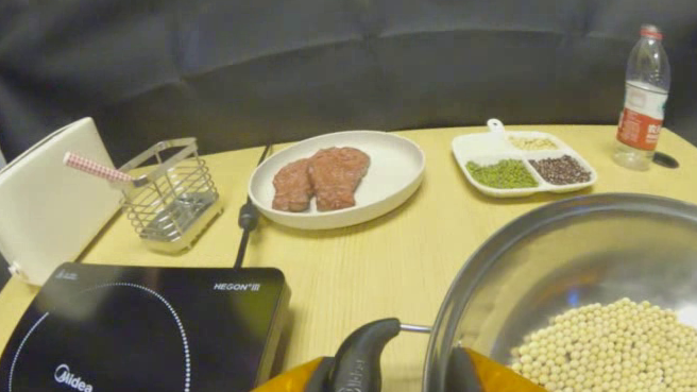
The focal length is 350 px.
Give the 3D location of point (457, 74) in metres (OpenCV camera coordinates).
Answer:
(0.164, -0.217, 0.479)

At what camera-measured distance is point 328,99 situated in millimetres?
526

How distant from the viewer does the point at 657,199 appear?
0.16 meters

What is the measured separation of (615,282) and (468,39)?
1.420 ft

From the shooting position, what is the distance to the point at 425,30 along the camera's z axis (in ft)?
1.47

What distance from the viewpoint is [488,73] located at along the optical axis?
1.542ft

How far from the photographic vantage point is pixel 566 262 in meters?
0.19

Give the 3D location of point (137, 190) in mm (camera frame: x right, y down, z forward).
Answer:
(-216, -9, 300)

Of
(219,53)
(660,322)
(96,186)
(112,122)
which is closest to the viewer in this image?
(660,322)

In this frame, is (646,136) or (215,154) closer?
(646,136)

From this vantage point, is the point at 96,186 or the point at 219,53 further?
the point at 219,53

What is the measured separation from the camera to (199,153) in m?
0.60

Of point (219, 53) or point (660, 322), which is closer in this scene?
point (660, 322)

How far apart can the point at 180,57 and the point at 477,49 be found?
0.49 metres

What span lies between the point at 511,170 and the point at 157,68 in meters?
0.59

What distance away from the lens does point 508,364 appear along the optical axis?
0.538 ft

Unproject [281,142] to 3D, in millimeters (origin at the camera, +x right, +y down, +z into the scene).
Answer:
(-119, -105, 579)

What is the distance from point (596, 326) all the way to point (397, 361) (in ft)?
0.46

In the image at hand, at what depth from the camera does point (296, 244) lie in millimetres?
335

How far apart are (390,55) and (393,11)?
0.08 meters

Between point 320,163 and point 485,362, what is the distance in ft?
1.10

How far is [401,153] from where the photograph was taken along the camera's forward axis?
44.0cm

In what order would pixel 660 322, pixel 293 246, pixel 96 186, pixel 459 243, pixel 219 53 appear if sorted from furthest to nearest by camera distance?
pixel 219 53
pixel 96 186
pixel 293 246
pixel 459 243
pixel 660 322
